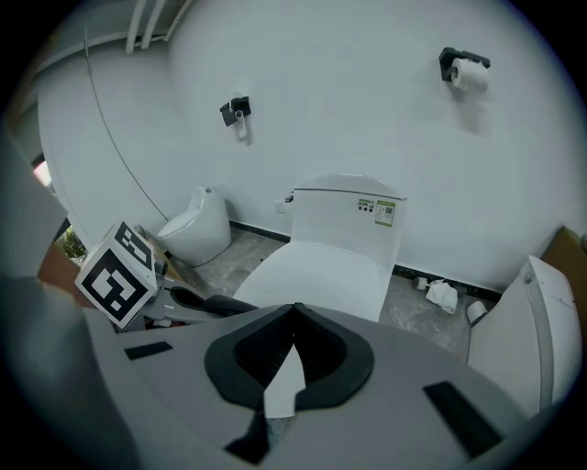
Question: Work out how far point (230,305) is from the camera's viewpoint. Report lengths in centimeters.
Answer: 19.2 cm

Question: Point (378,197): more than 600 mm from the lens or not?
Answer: No

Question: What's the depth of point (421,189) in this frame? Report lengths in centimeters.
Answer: 44.9 cm

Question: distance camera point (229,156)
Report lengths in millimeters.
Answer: 951 mm

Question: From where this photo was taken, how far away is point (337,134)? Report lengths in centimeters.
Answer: 51.9 cm

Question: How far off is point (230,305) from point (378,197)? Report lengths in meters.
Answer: 0.411 m

